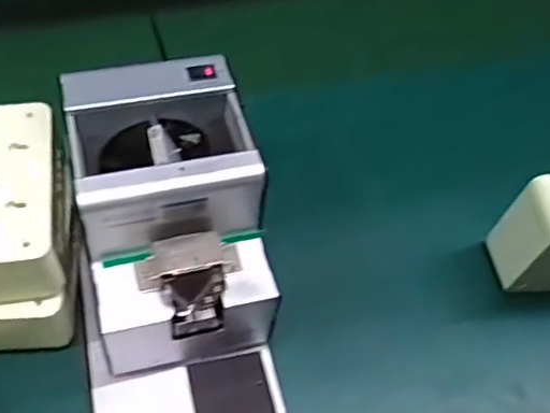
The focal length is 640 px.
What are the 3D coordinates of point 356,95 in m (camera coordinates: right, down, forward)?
(0.079, -0.109, 0.630)

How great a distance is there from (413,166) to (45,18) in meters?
0.444

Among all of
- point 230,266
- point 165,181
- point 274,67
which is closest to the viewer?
point 165,181

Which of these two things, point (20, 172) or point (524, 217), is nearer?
point (20, 172)

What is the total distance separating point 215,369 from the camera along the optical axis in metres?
0.491

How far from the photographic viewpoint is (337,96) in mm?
644

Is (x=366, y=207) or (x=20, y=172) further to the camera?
(x=366, y=207)

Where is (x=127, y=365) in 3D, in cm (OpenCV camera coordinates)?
(-11.3, 12.1, 47.9)

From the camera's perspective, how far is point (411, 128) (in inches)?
23.29

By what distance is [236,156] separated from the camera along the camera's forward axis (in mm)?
421

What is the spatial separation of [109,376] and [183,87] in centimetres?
22.2

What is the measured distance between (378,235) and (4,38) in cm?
46.8

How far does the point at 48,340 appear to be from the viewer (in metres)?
0.474

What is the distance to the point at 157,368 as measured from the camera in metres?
0.485

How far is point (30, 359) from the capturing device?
18.54 inches

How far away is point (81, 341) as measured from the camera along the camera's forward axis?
0.483m

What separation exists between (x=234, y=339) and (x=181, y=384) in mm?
55

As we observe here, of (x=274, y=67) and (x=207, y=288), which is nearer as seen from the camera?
(x=207, y=288)

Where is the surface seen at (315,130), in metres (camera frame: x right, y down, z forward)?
(0.041, -0.078, 0.659)

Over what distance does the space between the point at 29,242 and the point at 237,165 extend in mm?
146

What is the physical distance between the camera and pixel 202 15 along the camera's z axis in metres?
0.709

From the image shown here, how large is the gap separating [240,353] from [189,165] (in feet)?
0.545

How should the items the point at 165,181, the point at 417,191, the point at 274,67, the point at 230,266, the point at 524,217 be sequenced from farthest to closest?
the point at 274,67 → the point at 417,191 → the point at 524,217 → the point at 230,266 → the point at 165,181
